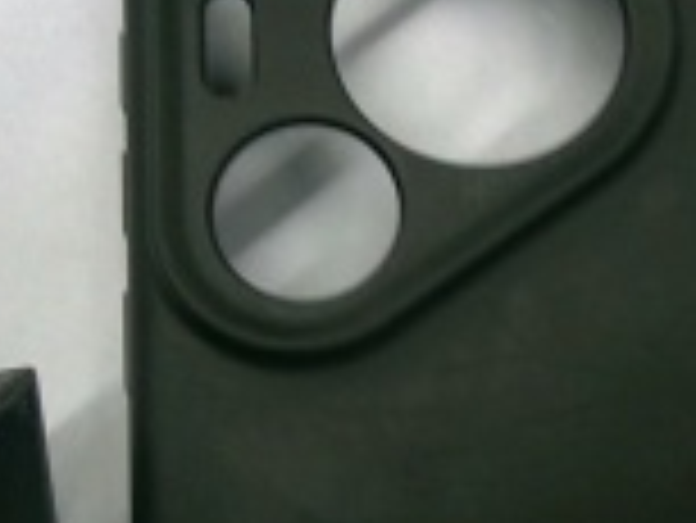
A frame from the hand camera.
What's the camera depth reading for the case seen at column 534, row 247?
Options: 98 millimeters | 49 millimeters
98 millimeters
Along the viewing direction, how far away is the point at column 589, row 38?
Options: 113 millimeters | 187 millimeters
113 millimeters
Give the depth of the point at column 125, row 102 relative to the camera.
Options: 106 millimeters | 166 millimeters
106 millimeters
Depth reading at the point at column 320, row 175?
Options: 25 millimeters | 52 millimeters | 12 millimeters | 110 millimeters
110 millimeters
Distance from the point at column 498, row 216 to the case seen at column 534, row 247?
5 millimeters
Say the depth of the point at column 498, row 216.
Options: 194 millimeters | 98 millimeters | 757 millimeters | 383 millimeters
98 millimeters
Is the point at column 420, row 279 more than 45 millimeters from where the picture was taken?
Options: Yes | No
Yes
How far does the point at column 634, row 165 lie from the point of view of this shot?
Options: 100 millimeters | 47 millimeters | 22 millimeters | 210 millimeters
100 millimeters
